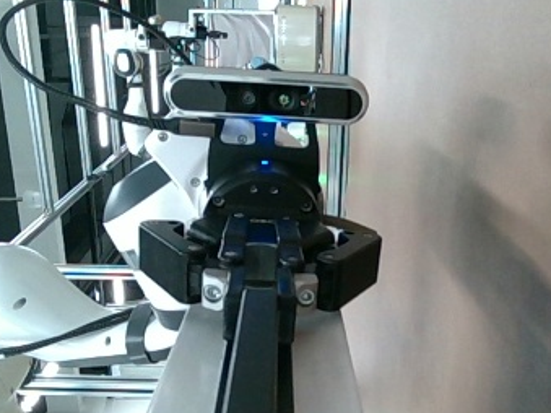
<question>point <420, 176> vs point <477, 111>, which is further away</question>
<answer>point <420, 176></answer>
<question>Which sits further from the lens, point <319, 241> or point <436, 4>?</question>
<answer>point <436, 4></answer>
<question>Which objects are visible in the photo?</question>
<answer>A camera bar, a black gripper, white robot arms, cables and a metal frame</answer>
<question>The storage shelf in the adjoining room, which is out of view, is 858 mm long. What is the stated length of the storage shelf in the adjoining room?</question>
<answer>The storage shelf in the adjoining room is stated to be 858 mm long.</answer>
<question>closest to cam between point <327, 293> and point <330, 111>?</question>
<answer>point <327, 293></answer>
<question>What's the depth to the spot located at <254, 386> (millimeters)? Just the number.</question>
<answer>170</answer>
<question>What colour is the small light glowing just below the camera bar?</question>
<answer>Blue</answer>
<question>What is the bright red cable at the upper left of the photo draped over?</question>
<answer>The cable at the upper left is black rather than red, and it loops in front of the metal frame.</answer>
